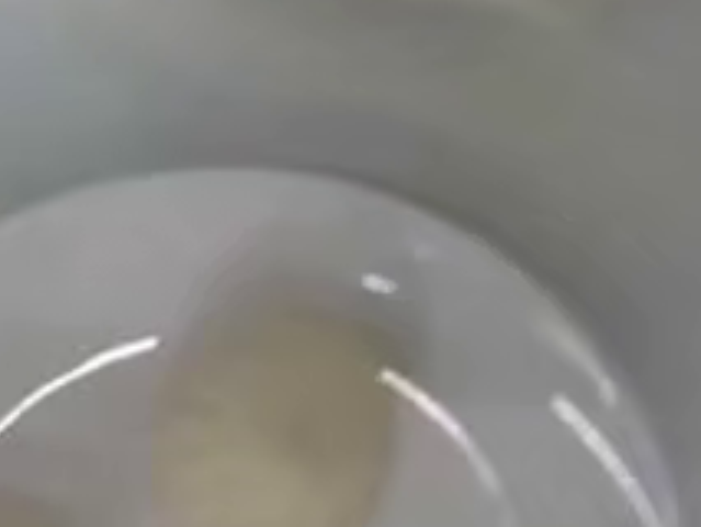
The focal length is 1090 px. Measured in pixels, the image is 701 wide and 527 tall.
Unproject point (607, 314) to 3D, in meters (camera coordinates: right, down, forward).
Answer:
(0.087, 0.018, 0.379)

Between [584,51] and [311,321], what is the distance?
0.438ft

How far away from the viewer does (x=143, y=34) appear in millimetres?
350

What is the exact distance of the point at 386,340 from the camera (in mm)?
354

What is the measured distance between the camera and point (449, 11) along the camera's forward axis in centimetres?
37.2

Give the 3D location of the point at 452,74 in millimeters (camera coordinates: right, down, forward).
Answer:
(33, -63, 372)

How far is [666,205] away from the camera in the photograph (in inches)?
15.20

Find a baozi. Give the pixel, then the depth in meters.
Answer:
(274, 419), 0.348 meters

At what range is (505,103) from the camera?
0.375 metres

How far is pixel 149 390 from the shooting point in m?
0.340

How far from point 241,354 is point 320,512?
2.27 inches

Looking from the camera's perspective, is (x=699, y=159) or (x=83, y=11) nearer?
(x=83, y=11)

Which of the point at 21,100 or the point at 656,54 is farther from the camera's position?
the point at 656,54

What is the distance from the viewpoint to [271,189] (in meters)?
0.338

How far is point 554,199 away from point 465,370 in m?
0.067

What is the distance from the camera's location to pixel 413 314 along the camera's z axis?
35.4 cm

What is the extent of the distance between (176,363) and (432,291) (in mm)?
85
